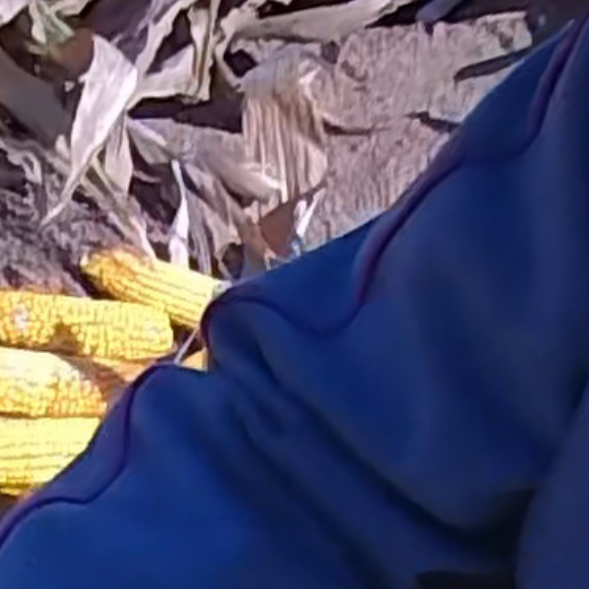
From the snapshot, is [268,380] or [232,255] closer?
[268,380]

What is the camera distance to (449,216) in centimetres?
30.6

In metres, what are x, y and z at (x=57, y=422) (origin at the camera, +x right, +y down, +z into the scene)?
(-0.186, 0.100, 0.875)

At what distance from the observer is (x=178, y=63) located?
46.64 inches

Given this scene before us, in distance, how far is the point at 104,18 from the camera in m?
1.313

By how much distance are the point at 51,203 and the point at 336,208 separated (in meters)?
0.292

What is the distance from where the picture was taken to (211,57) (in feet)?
4.085

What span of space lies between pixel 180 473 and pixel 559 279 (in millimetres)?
128

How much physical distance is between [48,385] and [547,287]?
0.685 m

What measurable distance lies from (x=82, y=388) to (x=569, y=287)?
0.694 metres

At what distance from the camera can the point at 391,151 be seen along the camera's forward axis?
1.193m

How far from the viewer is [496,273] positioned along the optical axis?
0.944 ft

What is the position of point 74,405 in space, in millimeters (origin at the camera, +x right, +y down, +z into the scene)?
(-179, 90, 910)

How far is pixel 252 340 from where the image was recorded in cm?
34.7

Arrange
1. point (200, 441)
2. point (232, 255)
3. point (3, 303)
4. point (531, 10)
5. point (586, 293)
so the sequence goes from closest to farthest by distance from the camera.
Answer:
point (586, 293) → point (200, 441) → point (3, 303) → point (232, 255) → point (531, 10)

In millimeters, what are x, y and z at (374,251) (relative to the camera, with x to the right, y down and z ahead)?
(23, -12, 336)

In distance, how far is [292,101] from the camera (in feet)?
3.588

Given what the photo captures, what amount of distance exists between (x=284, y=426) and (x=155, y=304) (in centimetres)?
66.1

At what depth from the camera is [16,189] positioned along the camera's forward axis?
3.422 ft

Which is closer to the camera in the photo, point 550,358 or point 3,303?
point 550,358

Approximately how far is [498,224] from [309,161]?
0.848 metres

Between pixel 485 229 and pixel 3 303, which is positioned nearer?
pixel 485 229

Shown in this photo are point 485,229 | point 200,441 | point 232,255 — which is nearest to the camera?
point 485,229
